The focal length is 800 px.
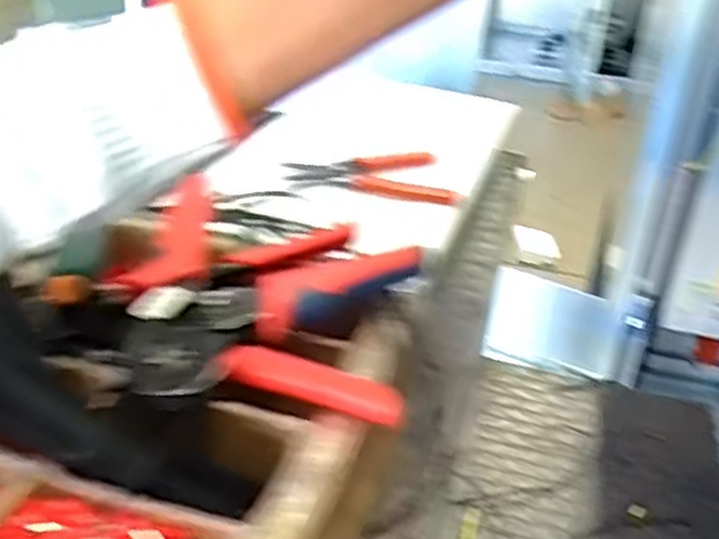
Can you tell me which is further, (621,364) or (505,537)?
(621,364)

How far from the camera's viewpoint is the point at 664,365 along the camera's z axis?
202.0 cm

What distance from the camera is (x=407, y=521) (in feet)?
1.425

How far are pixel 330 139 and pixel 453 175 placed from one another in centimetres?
18.7

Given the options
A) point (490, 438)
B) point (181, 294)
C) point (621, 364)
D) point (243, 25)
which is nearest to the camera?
point (243, 25)

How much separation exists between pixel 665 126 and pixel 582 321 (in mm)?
291

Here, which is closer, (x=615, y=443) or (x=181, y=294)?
(x=181, y=294)

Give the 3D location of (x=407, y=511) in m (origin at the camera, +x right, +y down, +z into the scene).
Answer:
(0.026, 0.133, 0.439)

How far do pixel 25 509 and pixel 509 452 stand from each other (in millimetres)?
661

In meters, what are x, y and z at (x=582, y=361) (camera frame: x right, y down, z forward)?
(0.321, 0.132, 1.142)

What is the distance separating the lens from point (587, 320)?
1.114m

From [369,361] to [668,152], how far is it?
738mm

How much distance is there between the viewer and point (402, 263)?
0.433m

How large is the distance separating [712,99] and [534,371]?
40.6 cm

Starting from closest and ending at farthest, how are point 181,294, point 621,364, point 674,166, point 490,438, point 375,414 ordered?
1. point 375,414
2. point 181,294
3. point 490,438
4. point 674,166
5. point 621,364

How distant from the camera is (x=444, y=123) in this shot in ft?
2.973

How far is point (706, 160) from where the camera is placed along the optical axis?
1010 mm

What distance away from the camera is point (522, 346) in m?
1.070

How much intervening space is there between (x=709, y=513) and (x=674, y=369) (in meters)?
1.233

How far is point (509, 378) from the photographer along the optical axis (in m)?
1.026

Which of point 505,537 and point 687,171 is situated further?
point 687,171

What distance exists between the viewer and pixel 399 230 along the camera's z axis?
0.645 meters

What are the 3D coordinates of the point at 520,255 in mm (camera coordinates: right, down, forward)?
(528, -47, 2622)
